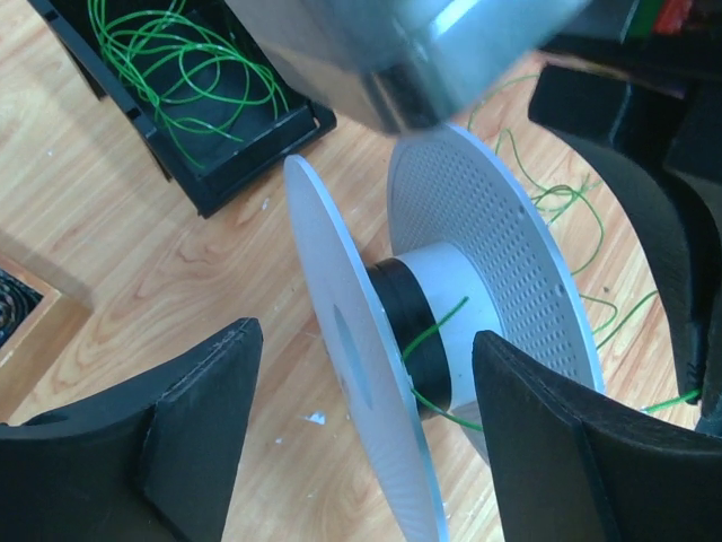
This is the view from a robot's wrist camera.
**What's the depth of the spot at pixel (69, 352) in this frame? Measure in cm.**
32.2 centimeters.

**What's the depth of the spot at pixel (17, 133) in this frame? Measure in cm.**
36.4 centimeters.

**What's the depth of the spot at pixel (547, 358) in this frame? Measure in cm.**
17.9 centimeters.

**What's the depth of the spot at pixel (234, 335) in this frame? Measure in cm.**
12.7 centimeters.

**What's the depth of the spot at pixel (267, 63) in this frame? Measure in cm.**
36.6 centimeters.

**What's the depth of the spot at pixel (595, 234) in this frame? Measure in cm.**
38.8 centimeters.

